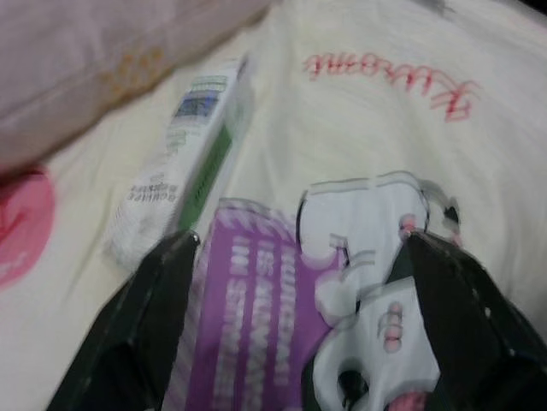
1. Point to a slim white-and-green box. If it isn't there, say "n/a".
184,163
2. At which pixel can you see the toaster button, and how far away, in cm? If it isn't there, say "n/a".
n/a
